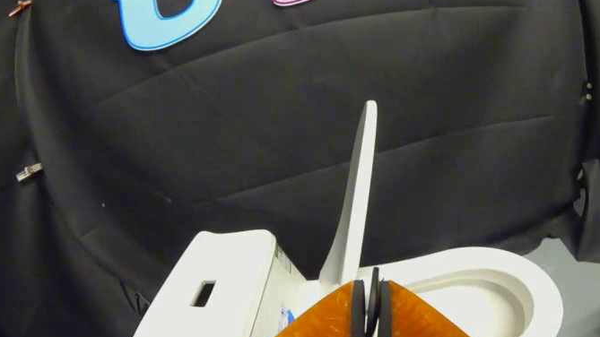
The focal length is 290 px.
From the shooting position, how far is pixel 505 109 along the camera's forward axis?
2.109ft

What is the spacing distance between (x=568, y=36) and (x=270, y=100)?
0.928 meters

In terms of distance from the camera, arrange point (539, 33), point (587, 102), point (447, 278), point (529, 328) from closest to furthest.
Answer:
point (529, 328), point (447, 278), point (539, 33), point (587, 102)

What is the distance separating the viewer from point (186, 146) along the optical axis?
2.262 ft

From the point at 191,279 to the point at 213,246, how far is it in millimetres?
100

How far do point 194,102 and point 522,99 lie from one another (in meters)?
0.865

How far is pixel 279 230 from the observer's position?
0.781 meters

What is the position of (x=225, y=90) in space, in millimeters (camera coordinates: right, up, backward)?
(-178, 199, -642)

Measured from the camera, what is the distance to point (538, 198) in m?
0.756

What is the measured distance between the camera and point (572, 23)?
0.509m

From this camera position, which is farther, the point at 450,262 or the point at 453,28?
the point at 453,28

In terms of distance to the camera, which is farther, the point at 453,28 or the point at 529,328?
the point at 453,28

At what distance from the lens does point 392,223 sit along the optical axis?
2.545ft

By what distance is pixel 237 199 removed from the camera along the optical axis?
0.743 meters

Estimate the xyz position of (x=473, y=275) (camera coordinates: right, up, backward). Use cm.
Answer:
(33.1, -25.1, -47.4)

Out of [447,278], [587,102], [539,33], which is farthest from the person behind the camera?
[587,102]

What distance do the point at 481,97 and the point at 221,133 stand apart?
0.662m

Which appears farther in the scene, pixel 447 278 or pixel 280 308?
pixel 447 278

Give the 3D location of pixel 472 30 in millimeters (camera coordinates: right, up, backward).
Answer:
(406, 408, -566)

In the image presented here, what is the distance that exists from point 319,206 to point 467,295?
43.9 centimetres

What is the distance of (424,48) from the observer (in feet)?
1.952

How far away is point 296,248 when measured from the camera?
2.637ft

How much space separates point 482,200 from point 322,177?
1.622 ft
